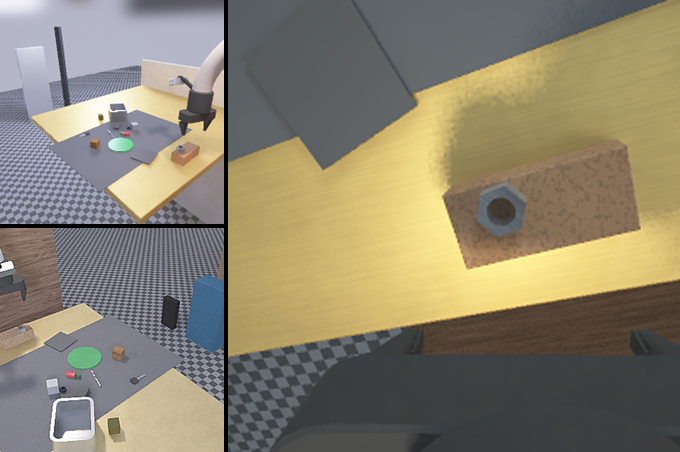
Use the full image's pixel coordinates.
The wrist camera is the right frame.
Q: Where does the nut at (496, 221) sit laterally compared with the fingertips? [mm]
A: left 14
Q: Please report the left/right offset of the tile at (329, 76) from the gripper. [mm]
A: left 116
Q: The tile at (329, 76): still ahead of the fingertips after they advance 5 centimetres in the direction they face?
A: Yes
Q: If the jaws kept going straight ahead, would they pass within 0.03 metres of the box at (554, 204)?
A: No
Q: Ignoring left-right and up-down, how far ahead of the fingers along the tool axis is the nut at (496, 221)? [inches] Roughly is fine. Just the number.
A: 3
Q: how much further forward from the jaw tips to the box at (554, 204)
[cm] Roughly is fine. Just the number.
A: 8
